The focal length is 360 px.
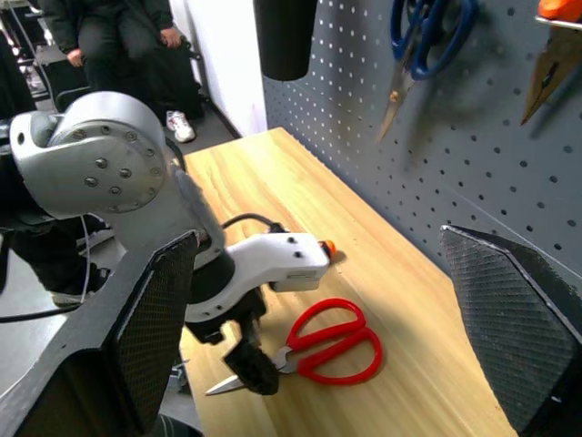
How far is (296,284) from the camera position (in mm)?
288

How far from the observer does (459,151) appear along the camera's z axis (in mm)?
339

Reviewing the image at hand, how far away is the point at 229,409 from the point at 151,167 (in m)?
0.234

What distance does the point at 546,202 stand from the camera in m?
0.278

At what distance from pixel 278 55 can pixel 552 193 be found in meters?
0.314

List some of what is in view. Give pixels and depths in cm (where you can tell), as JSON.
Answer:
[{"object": "person", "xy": [109, 36]}, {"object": "scissors", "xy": [333, 342], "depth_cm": 35.5}]

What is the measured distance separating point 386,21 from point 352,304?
0.294 metres

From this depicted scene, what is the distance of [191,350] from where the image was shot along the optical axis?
0.364 metres

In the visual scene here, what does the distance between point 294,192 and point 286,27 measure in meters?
0.230

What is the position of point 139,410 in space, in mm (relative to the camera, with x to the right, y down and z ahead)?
(-28, 36, 67)

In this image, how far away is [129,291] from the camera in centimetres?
6.8

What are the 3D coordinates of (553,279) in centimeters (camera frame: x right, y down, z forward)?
(5.2, 1.2, 6.8)

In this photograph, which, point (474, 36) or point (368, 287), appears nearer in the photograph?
point (474, 36)

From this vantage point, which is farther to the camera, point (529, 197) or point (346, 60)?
point (346, 60)

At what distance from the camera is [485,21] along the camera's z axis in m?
0.267

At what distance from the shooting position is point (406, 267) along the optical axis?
413 mm

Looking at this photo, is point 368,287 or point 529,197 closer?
point 529,197

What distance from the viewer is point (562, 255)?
28.4cm
